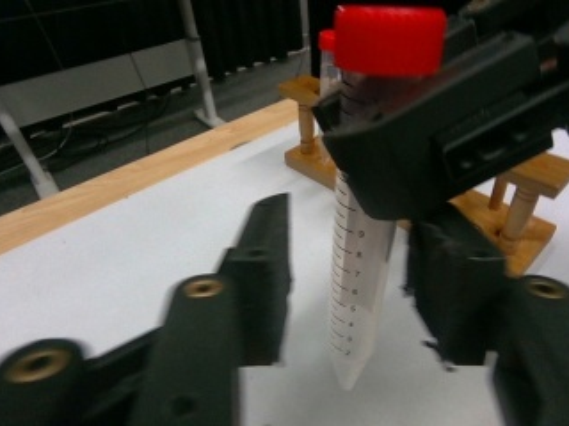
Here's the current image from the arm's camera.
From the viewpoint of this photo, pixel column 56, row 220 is 40.0 cm away.
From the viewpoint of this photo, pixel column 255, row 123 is 53.1 cm away.
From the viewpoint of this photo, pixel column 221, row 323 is 6.3 cm away.
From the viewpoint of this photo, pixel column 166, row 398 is 5.0 cm away.
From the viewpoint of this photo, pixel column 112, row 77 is 157.9 cm away.
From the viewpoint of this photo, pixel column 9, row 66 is 155.7 cm away.
